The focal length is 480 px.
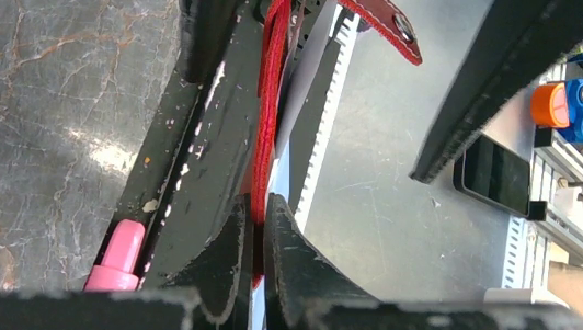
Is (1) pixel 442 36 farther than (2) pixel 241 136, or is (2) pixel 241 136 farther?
(1) pixel 442 36

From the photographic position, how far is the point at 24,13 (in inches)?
11.35

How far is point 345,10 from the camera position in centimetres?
48.0

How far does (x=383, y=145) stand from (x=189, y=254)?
0.24 m

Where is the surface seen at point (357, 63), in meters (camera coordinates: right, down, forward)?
(0.067, -0.104, 0.484)

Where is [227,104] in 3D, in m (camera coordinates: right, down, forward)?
(-0.052, -0.049, 0.381)

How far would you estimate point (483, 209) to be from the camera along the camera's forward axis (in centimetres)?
61.2

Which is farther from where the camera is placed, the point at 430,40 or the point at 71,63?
the point at 430,40

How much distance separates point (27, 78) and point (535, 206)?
0.64 meters

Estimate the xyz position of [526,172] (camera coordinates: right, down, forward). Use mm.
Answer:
(318, 10, 661)

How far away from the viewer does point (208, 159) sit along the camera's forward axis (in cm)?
36.8

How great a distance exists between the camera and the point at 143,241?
0.34m

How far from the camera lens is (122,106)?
32.6cm

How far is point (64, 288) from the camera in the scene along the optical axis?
29.5 cm

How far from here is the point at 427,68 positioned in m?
0.56

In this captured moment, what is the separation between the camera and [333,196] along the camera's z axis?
1.472ft

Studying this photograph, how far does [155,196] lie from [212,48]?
0.21 m

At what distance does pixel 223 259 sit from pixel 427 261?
1.563 ft

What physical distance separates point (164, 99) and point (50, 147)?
9.1 centimetres

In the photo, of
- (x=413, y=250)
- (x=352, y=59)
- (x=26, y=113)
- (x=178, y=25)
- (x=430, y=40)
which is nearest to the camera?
(x=26, y=113)

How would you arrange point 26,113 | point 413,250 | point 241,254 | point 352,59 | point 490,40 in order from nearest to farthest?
point 241,254 < point 490,40 < point 26,113 < point 352,59 < point 413,250

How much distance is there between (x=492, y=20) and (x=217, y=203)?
0.27m
